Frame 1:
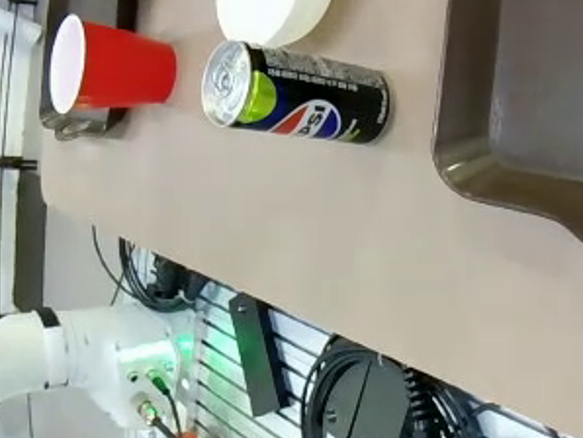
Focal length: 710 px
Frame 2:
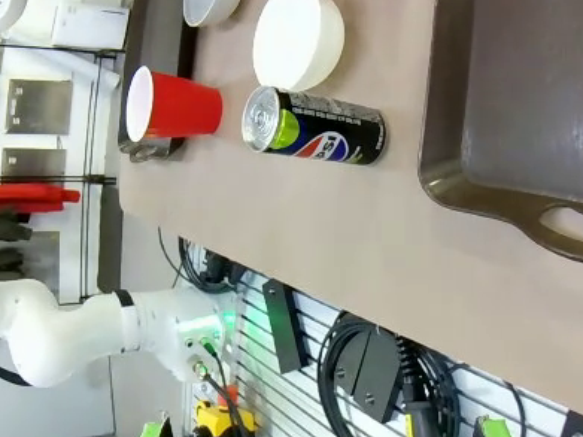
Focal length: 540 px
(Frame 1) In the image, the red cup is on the left.
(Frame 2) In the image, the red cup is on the left.
